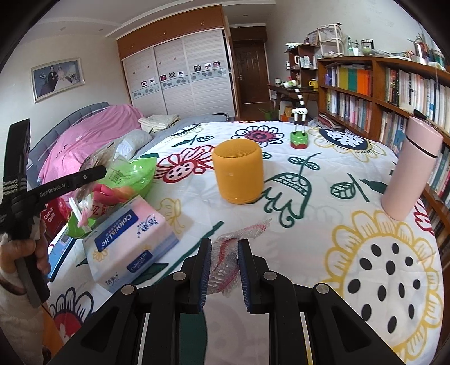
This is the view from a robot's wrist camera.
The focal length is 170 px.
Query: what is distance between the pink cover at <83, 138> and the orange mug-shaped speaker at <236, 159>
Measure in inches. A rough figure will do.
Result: The actual distance between the pink cover at <83, 138> and the orange mug-shaped speaker at <236, 159> is close to 68 inches.
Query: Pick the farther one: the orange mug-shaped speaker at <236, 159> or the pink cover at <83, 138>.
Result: Between the orange mug-shaped speaker at <236, 159> and the pink cover at <83, 138>, the more distant from the lens is the pink cover.
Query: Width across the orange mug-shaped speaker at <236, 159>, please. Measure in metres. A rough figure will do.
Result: Side to side, the width of the orange mug-shaped speaker at <236, 159> is about 0.07 metres.
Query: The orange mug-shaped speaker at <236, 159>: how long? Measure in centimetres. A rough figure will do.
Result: Judging from the image, the orange mug-shaped speaker at <236, 159> is about 9 centimetres long.
